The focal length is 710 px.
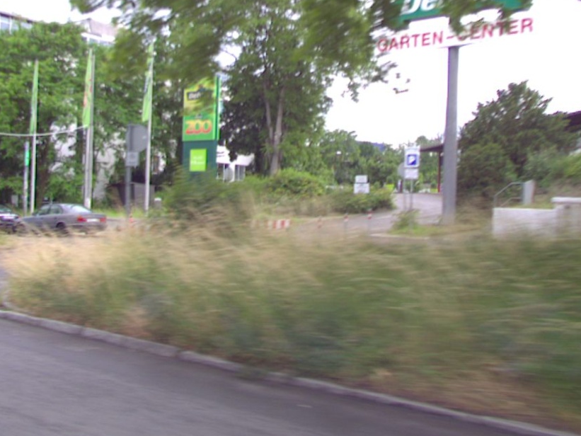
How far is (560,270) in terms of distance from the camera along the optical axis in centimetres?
744

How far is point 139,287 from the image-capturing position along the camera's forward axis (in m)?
8.80

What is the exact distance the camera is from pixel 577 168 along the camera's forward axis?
79.0 feet

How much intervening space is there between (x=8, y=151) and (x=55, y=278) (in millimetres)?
36817

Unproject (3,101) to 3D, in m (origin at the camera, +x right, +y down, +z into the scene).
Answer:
(-16.89, -6.62, 40.48)

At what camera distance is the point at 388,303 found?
24.1 feet

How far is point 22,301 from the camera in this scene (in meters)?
10.2

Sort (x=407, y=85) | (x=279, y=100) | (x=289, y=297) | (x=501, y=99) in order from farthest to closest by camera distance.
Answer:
(x=279, y=100) → (x=501, y=99) → (x=407, y=85) → (x=289, y=297)

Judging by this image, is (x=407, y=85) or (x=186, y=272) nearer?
(x=186, y=272)

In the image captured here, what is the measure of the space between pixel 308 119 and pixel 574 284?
150 ft

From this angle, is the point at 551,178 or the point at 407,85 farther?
the point at 551,178

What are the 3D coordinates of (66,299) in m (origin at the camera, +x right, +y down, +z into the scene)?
(-2.87, 1.01, 8.92)

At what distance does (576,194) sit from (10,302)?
62.7 ft

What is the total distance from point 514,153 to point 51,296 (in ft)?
88.8

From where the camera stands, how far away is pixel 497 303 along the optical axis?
5927mm

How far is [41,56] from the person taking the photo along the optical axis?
44632 millimetres

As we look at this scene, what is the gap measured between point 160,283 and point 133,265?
2.08m

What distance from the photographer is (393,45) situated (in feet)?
34.7

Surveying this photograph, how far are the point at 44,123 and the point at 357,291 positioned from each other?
3994 centimetres

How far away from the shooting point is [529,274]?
732cm

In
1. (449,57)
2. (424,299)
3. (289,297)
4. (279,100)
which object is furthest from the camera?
(279,100)

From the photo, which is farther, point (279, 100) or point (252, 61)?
point (279, 100)

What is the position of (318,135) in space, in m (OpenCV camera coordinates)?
(3.08, -8.87, 77.95)
